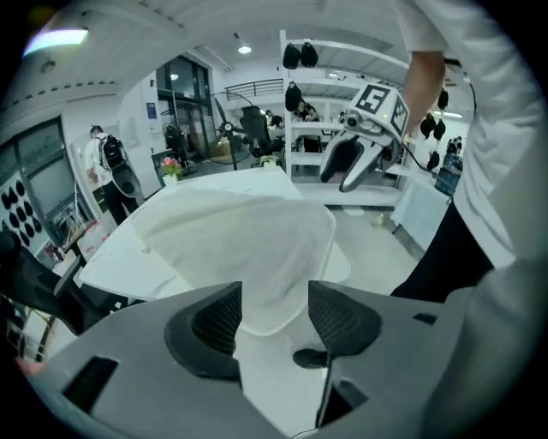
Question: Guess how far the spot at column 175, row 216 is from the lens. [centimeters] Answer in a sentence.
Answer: From the viewpoint of this photo, the spot at column 175, row 216 is 32.9 centimeters away.

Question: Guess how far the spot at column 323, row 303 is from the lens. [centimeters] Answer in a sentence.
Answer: From the viewpoint of this photo, the spot at column 323, row 303 is 7.1 centimeters away.

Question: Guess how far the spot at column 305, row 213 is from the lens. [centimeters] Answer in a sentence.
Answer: From the viewpoint of this photo, the spot at column 305, row 213 is 29.6 centimeters away.

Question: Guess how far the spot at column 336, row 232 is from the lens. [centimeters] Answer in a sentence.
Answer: From the viewpoint of this photo, the spot at column 336, row 232 is 126.0 centimeters away.

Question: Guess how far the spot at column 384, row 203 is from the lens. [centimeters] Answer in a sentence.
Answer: From the viewpoint of this photo, the spot at column 384, row 203 is 139.6 centimeters away.

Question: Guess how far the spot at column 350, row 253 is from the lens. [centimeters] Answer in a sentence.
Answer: From the viewpoint of this photo, the spot at column 350, row 253 is 104.6 centimeters away.

